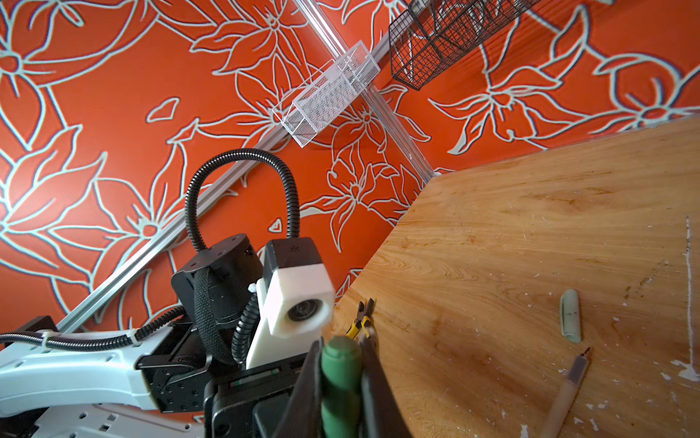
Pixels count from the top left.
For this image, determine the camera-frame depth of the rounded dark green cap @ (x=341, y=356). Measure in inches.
2.8 inches.
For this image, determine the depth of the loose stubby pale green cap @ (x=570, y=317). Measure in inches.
10.9 inches.
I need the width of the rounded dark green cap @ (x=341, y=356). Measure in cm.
1.2 centimetres, roughly.
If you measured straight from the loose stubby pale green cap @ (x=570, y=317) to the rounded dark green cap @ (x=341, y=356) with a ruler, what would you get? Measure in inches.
About 13.3 inches apart.
